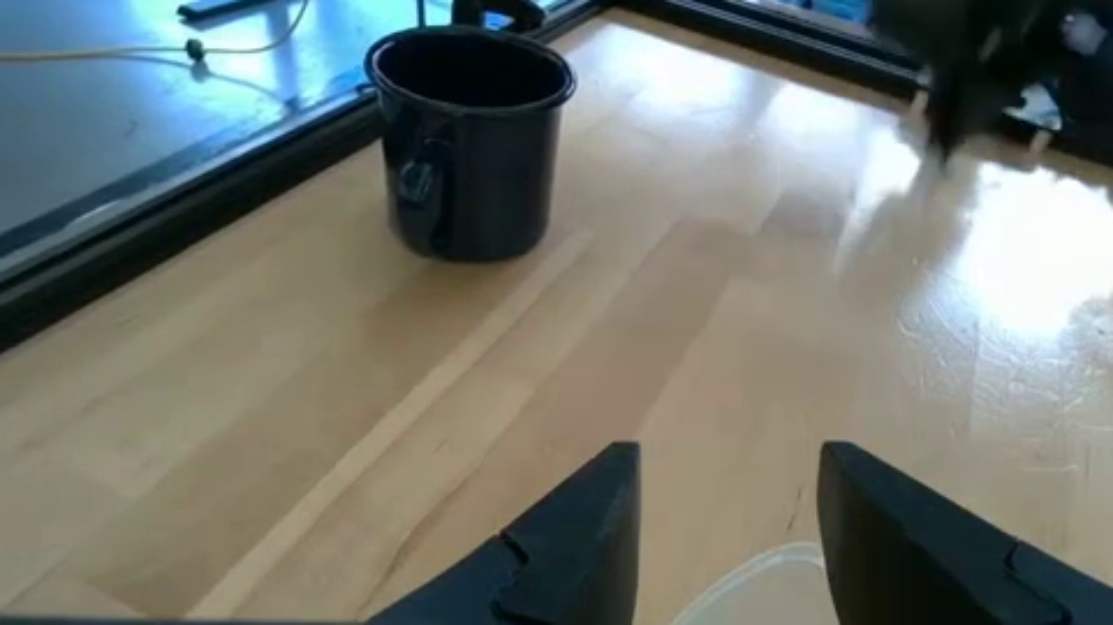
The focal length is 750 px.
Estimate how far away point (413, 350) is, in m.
0.339
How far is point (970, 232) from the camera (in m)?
0.528
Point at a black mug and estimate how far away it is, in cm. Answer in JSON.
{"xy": [475, 84], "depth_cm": 41.2}
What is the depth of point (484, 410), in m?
0.320
